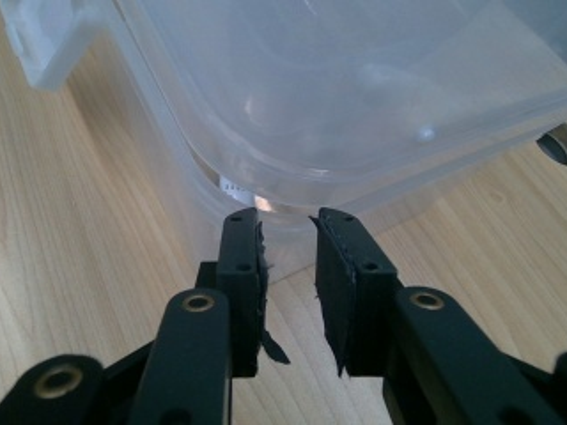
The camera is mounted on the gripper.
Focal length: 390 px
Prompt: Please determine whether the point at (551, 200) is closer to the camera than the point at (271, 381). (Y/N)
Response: N

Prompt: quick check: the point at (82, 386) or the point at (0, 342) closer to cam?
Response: The point at (82, 386)

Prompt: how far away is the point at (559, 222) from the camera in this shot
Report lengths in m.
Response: 0.29 m

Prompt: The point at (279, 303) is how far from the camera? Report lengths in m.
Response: 0.21 m

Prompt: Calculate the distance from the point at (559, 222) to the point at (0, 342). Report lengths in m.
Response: 0.35 m

